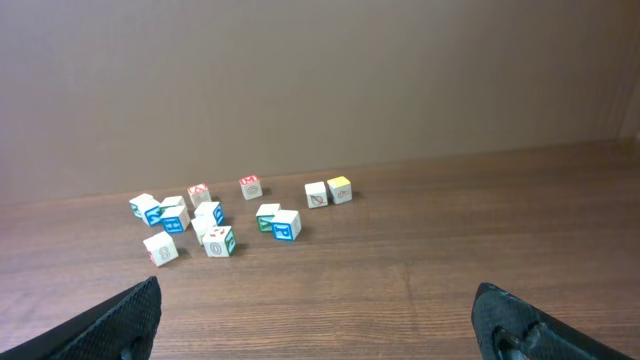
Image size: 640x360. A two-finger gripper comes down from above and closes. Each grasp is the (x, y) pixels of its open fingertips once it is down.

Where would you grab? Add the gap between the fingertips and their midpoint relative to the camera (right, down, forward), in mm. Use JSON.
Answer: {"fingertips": [[196, 252], [246, 242]], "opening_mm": 67, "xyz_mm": [-127, 92, 434]}

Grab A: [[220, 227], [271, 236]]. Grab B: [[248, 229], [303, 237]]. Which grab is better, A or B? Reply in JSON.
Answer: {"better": "B", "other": "finger_hits_object"}

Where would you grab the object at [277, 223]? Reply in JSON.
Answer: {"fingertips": [[263, 239], [304, 218]]}

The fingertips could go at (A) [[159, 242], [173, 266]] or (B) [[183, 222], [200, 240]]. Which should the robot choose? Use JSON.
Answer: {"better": "A", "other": "misses"}

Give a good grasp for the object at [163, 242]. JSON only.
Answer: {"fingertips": [[144, 264], [182, 245]]}

